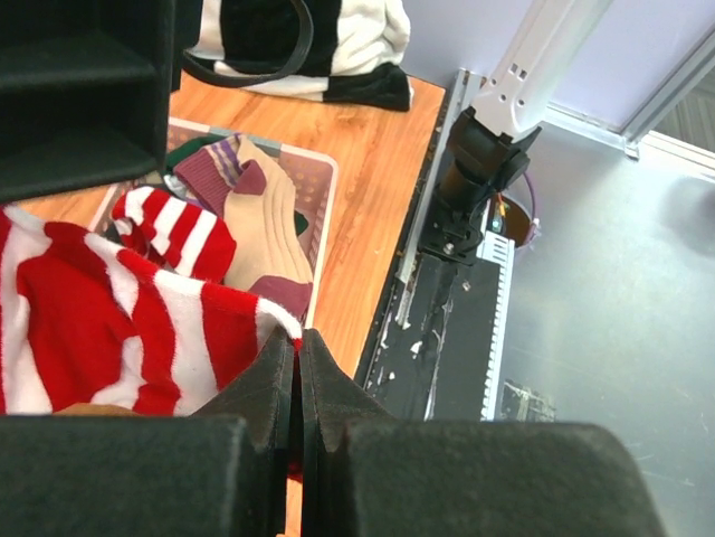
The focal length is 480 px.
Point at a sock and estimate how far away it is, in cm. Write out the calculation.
Pixel: (187, 235)
Opposite edges: (115, 207), (231, 260)
Size in the image = √((231 - 115)² + (260 - 207)²) = 128 px
Physical size ≈ 10.5 cm
Distance = focal length · physical size / size in the image = 480 · 10.5 / 128 = 39.4 cm
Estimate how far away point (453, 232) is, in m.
0.592
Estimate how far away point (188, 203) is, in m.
0.426
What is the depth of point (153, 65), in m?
0.092
